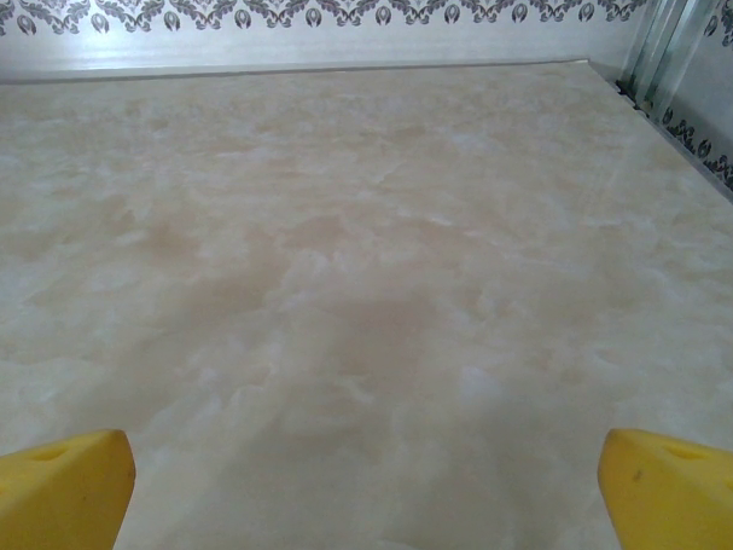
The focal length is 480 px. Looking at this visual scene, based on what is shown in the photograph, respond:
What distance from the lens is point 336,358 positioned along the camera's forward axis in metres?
0.21

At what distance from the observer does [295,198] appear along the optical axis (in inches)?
11.47

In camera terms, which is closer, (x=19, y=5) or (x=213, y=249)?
(x=213, y=249)

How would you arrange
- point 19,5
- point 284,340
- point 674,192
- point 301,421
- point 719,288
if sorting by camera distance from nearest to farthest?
1. point 301,421
2. point 284,340
3. point 719,288
4. point 674,192
5. point 19,5

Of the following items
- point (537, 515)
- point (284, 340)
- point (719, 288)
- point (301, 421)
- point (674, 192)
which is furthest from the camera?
point (674, 192)

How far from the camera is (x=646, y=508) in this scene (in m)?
0.08

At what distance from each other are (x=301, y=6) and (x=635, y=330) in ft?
1.16

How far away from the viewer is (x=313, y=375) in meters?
0.20

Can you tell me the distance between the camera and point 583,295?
0.776ft

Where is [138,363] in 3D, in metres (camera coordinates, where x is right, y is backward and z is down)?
(-0.101, -0.208, 0.039)

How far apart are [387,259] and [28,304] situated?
18.1 cm

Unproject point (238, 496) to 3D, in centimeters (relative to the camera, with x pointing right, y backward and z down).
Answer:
(-4.6, -16.9, 7.9)

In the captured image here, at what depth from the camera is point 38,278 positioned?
9.59 inches

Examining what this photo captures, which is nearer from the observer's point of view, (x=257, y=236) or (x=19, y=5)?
(x=257, y=236)

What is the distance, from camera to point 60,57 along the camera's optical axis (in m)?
0.41

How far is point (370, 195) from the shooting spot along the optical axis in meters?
0.29

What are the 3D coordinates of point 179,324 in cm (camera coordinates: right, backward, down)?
(-8.8, -22.3, 2.3)

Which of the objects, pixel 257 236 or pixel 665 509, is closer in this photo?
pixel 665 509

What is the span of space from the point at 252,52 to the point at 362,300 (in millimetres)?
295

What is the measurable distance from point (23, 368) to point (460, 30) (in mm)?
407

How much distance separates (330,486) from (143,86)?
1.233ft

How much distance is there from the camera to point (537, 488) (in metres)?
0.17

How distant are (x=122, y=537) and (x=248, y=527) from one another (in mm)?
42
